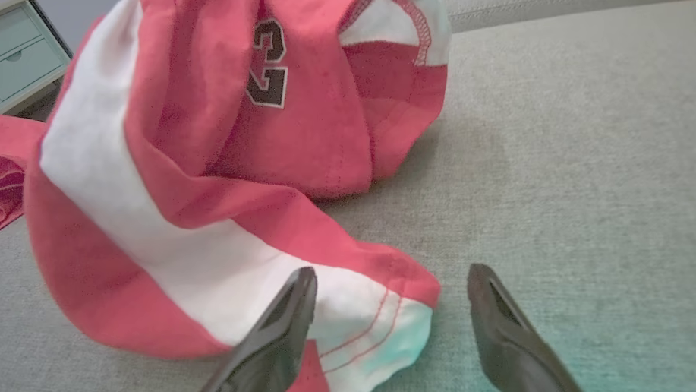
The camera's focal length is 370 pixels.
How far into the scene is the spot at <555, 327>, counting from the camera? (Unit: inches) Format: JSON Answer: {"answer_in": 4.1}
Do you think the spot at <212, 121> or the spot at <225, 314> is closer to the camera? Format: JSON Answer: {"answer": "spot at <225, 314>"}
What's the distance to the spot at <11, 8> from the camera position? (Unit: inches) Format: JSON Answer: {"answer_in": 76.3}
